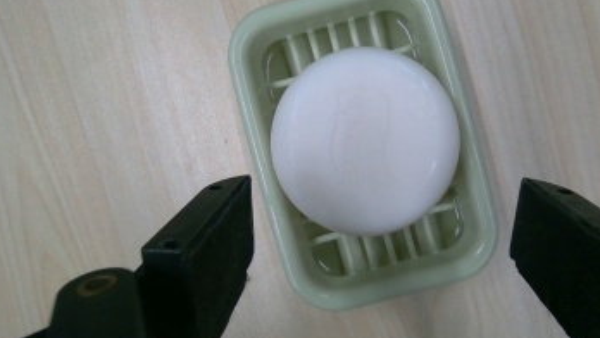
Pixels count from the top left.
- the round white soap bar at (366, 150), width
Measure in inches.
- I'd estimate 2.5 inches.
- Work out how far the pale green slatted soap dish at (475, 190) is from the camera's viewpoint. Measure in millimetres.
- 141 millimetres, roughly.
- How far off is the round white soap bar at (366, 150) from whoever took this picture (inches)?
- That's 4.9 inches.
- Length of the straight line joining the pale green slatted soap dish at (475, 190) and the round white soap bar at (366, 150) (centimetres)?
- They're about 4.8 centimetres apart.
